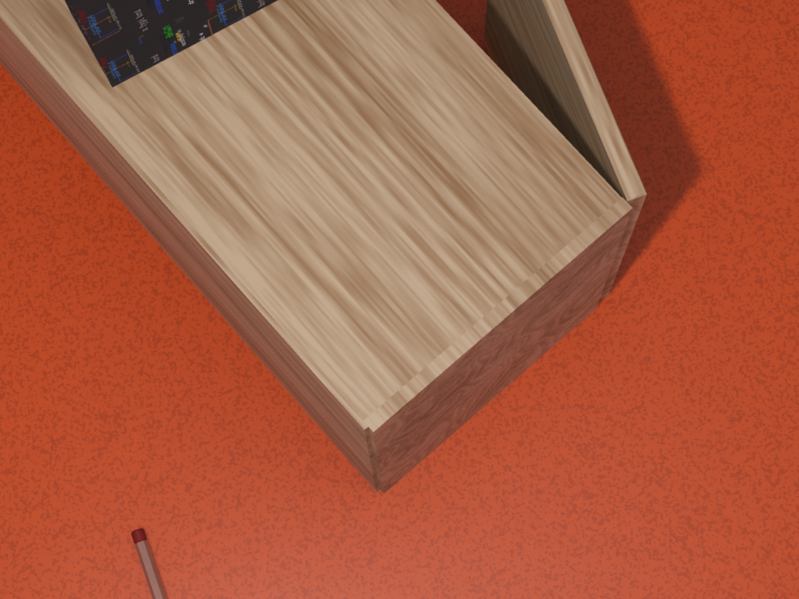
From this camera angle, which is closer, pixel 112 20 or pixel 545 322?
pixel 112 20

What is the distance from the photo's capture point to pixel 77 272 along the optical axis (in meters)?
1.603

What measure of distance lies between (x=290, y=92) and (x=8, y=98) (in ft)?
1.320

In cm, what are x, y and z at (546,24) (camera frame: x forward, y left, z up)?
(135.5, -10.1, 18.8)

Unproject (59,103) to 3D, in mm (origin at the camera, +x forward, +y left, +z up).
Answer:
(1436, 247, 142)

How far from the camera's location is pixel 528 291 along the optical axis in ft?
4.235

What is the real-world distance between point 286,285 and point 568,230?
18.9 cm

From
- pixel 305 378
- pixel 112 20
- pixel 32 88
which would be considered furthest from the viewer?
pixel 32 88

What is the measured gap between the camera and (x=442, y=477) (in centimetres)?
156.0

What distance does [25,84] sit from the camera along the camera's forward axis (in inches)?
62.10

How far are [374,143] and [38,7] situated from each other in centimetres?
24.8

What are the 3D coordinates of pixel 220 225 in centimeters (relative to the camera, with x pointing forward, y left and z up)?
(130.5, 11.8, 4.9)

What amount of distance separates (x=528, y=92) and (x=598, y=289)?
161mm

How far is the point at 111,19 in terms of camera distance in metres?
1.229

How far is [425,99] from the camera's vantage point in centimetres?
132.3

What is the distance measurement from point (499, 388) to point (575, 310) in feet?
0.313

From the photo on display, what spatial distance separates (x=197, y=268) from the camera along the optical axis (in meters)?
1.456

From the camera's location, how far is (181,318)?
159.3cm

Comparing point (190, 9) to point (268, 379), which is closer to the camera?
point (190, 9)

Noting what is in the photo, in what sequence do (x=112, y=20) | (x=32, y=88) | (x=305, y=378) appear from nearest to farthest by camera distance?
(x=112, y=20), (x=305, y=378), (x=32, y=88)

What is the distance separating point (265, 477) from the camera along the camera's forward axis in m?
1.562

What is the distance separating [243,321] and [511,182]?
25.6cm
